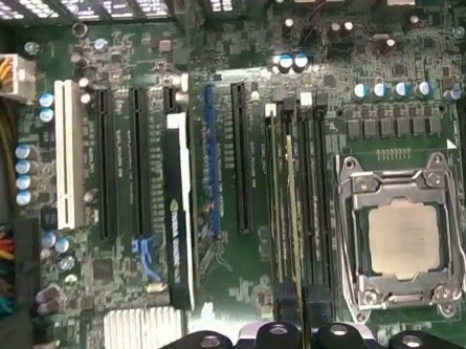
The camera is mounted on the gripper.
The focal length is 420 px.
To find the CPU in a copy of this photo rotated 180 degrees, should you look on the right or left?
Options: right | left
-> left
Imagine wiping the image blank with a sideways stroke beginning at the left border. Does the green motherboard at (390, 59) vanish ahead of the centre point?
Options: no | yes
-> no
